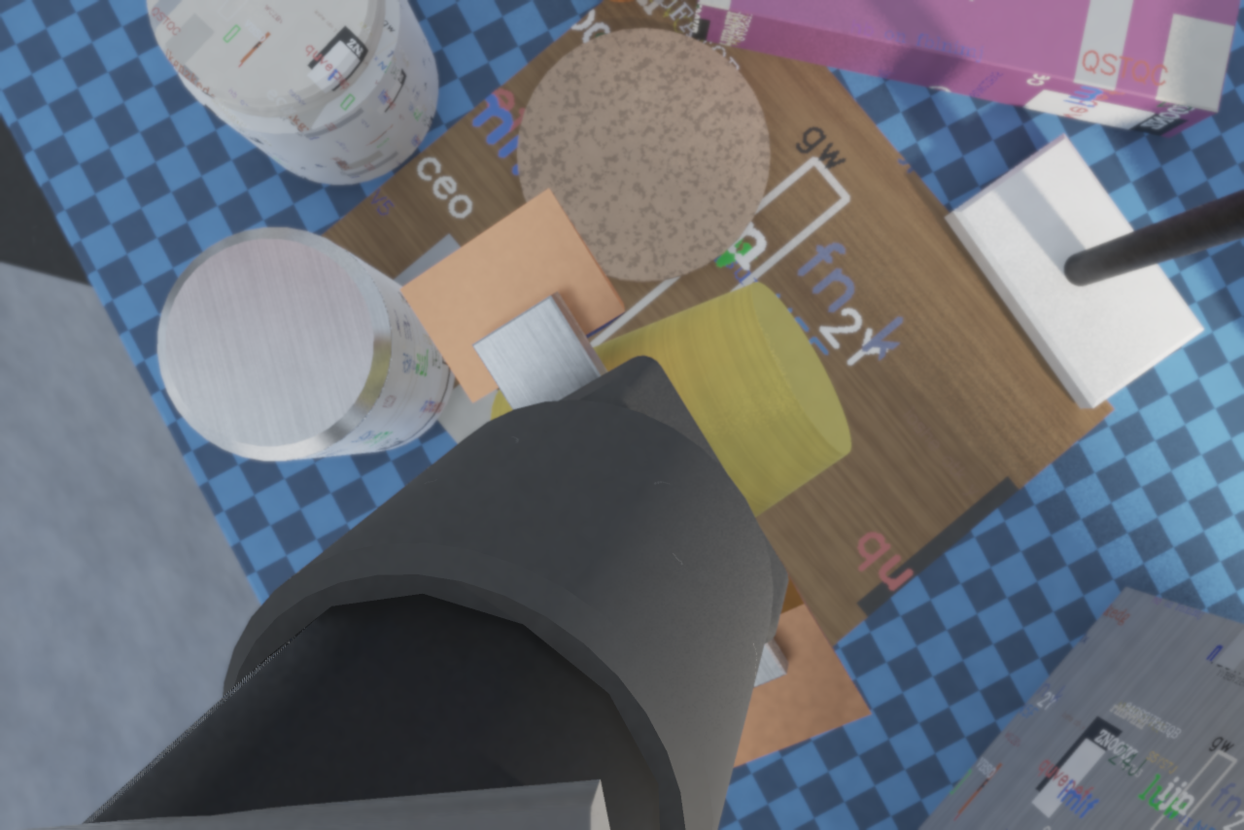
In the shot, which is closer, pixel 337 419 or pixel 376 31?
pixel 337 419

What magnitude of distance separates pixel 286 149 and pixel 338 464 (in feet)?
0.41

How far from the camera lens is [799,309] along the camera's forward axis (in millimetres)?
413

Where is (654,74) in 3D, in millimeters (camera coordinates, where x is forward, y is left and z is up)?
(410, -13, 134)

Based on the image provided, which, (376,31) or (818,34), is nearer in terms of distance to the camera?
(376,31)

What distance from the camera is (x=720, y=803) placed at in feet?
0.47

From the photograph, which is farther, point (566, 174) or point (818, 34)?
point (566, 174)

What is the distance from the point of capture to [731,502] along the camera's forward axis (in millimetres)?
185

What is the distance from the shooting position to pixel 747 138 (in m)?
0.41

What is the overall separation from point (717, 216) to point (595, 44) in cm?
8.3

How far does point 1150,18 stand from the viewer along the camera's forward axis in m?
0.38

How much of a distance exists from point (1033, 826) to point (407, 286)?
0.896 feet

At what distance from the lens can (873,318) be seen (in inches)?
16.24

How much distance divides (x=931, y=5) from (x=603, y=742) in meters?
0.34

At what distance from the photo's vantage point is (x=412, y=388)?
1.094 ft

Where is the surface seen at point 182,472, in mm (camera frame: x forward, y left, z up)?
(1091, 460, -60)

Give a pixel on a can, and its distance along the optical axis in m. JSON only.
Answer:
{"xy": [297, 350], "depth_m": 0.290}

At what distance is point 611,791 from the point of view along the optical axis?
12.1cm
